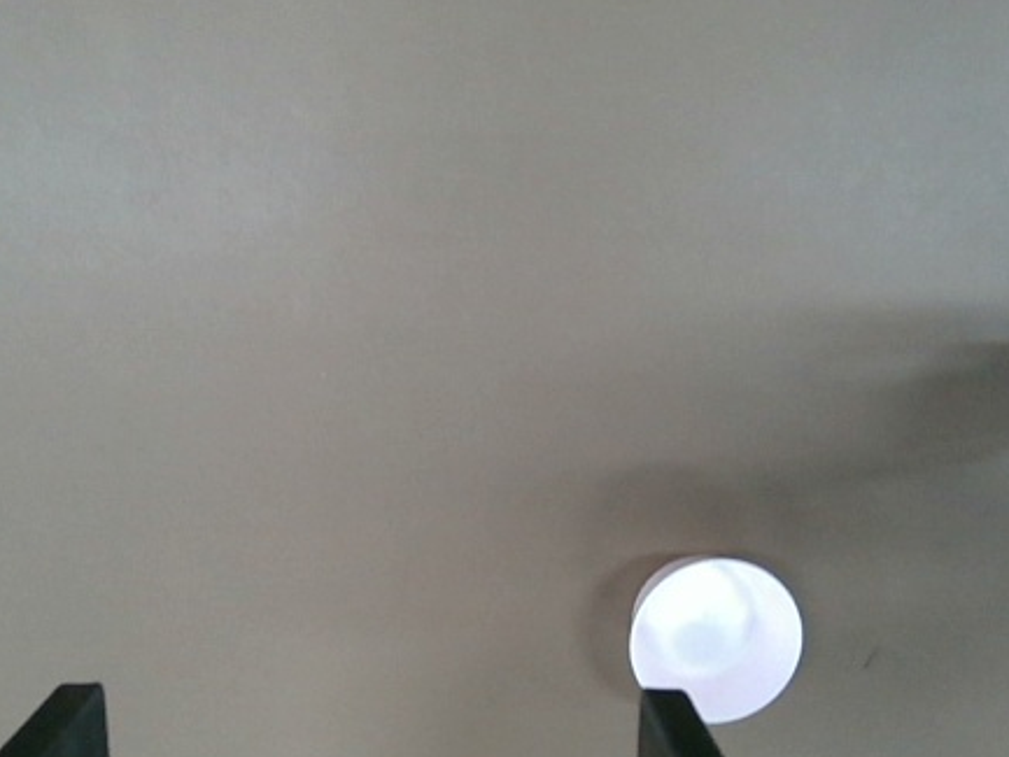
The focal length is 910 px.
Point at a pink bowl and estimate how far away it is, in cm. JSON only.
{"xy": [718, 639], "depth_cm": 64.3}
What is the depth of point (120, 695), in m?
0.661
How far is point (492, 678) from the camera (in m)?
0.658
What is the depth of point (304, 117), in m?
0.599
